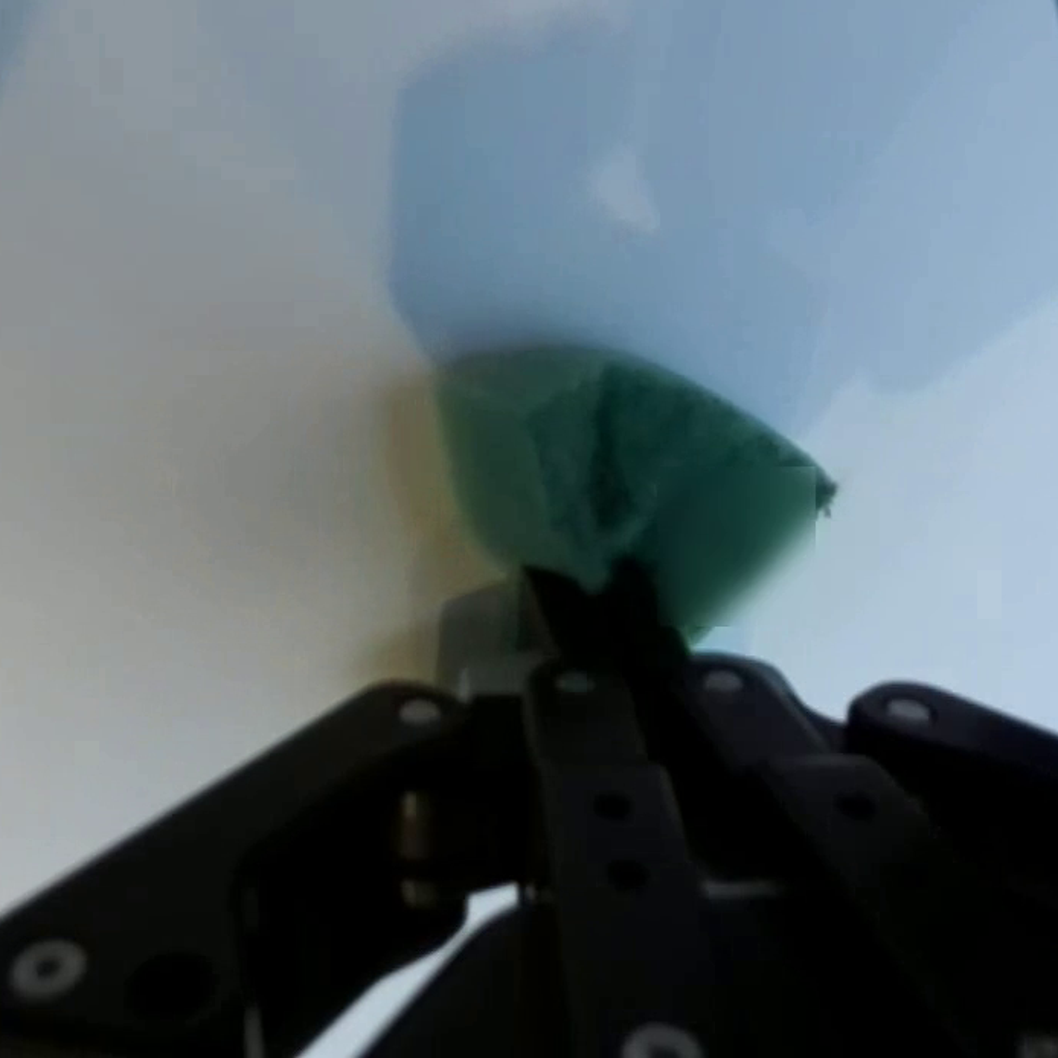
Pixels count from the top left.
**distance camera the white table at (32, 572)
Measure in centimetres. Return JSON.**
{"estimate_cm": 16.4}

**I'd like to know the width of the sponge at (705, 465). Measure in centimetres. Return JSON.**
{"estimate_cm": 3.2}

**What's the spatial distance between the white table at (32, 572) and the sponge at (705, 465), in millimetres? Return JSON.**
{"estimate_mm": 98}

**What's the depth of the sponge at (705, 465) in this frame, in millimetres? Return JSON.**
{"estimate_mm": 158}

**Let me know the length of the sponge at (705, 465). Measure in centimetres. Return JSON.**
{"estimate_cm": 5.6}

